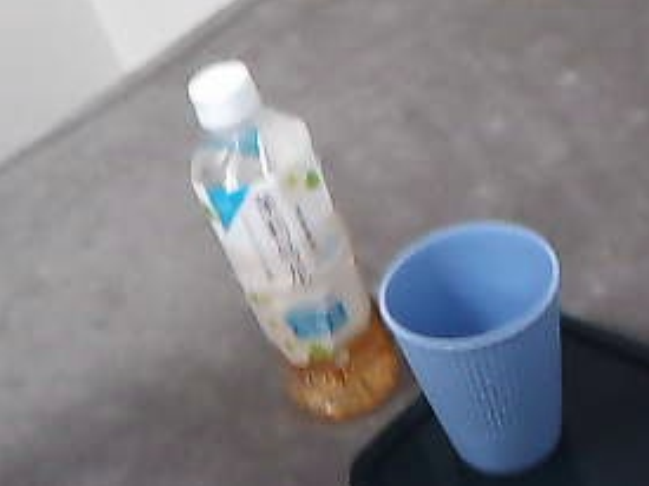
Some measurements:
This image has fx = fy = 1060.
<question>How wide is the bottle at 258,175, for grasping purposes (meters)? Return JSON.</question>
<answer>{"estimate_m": 0.059}</answer>
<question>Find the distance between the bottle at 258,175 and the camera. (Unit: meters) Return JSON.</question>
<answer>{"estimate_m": 0.496}</answer>
